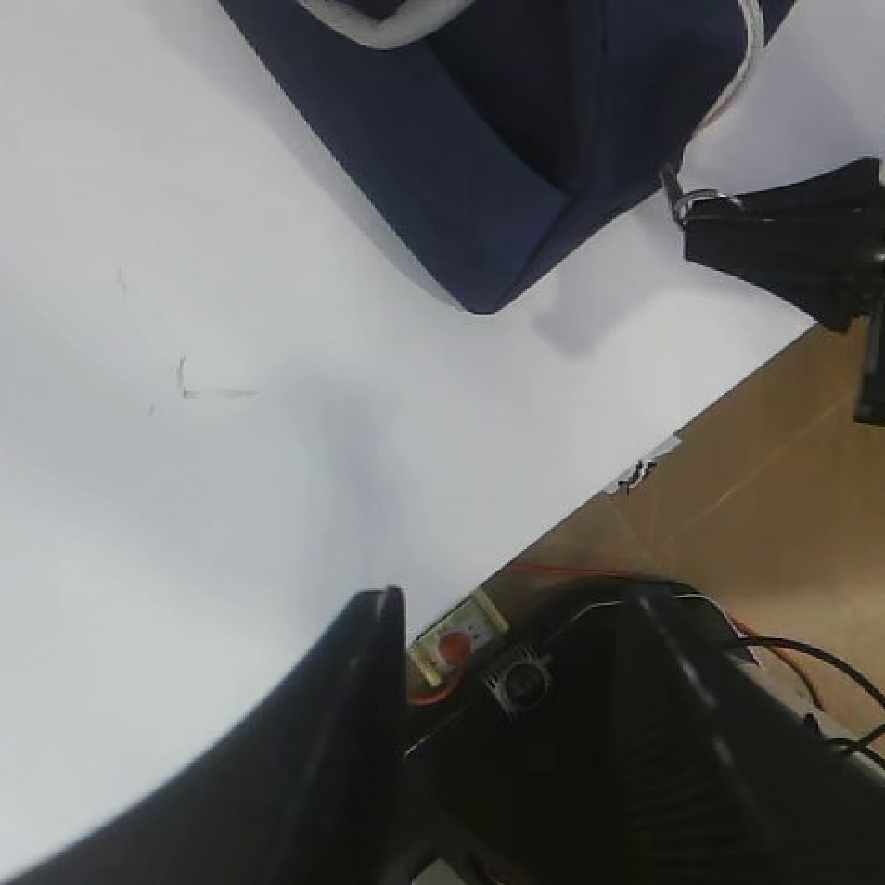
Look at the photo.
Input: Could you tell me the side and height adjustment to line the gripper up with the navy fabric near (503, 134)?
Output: left: 0.002m / up: 0.049m
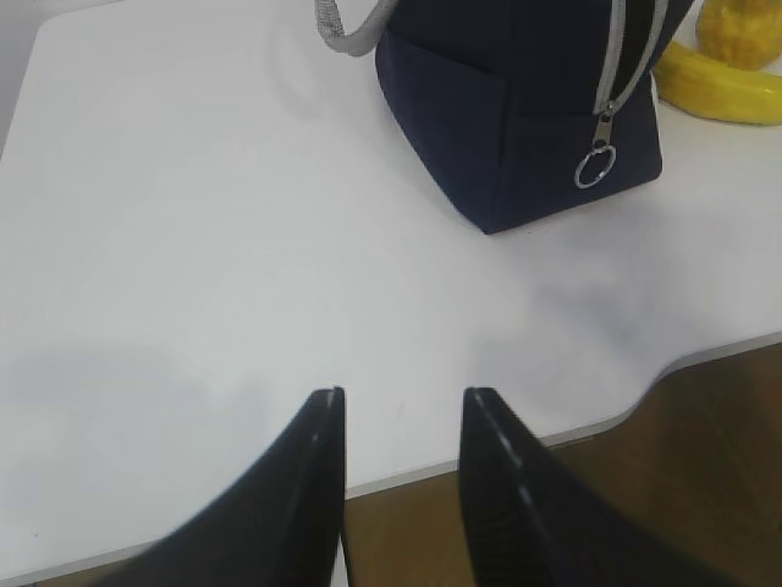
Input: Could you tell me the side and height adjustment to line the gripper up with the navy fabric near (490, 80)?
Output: right: 0.052m / up: 0.052m
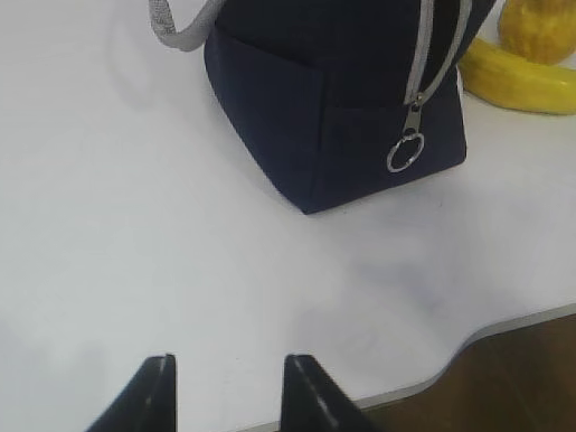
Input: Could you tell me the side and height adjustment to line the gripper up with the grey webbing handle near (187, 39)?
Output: left: 0.026m / up: 0.071m
